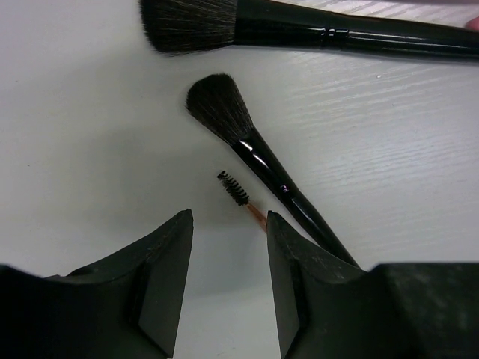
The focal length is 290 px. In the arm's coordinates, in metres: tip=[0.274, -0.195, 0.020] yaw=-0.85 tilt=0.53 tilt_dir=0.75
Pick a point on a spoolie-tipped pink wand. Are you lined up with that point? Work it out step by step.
Spoolie-tipped pink wand: pixel (233, 187)
Where the gripper would land: (230, 204)
Error right in the image ~ 0.002 m
Error up in the image ~ 0.011 m
Image right, in the arm's axes = (cos(yaw), sin(yaw)) = (cos(-0.85), sin(-0.85)) = (0.660, -0.751)
Image up, in the arm's axes = (-sin(yaw), cos(yaw)) = (0.751, 0.660)
Move = error right * image right + error up * image up = 0.002 * (0.660, -0.751) + 0.011 * (0.751, 0.660) = (0.010, 0.006) m
Target = tip + move = (0.274, -0.195) + (0.010, 0.006) = (0.284, -0.189) m
Distance to move = sqrt(0.010**2 + 0.006**2) = 0.012 m
Lined up (within 0.02 m)? 0.012 < 0.02, so yes
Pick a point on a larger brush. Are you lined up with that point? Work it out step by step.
Larger brush: pixel (299, 30)
Where the gripper would land: (230, 204)
Error right in the image ~ 0.031 m
Error up in the image ~ 0.085 m
Image right, in the arm's axes = (cos(yaw), sin(yaw)) = (cos(-0.85), sin(-0.85)) = (0.660, -0.751)
Image up, in the arm's axes = (-sin(yaw), cos(yaw)) = (0.751, 0.660)
Move = error right * image right + error up * image up = 0.031 * (0.660, -0.751) + 0.085 * (0.751, 0.660) = (0.084, 0.033) m
Target = tip + move = (0.274, -0.195) + (0.084, 0.033) = (0.358, -0.162) m
Distance to move = sqrt(0.084**2 + 0.033**2) = 0.090 m
Lined up (within 0.02 m)? 0.090 >= 0.02, so no
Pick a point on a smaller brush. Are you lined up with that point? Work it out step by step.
Smaller brush: pixel (254, 149)
Where the gripper would land: (230, 204)
Error right in the image ~ 0.013 m
Error up in the image ~ 0.033 m
Image right, in the arm's axes = (cos(yaw), sin(yaw)) = (cos(-0.85), sin(-0.85)) = (0.660, -0.751)
Image up, in the arm's axes = (-sin(yaw), cos(yaw)) = (0.751, 0.660)
Move = error right * image right + error up * image up = 0.013 * (0.660, -0.751) + 0.033 * (0.751, 0.660) = (0.033, 0.012) m
Target = tip + move = (0.274, -0.195) + (0.033, 0.012) = (0.307, -0.183) m
Distance to move = sqrt(0.033**2 + 0.012**2) = 0.035 m
Lined up (within 0.02 m)? 0.035 >= 0.02, so no
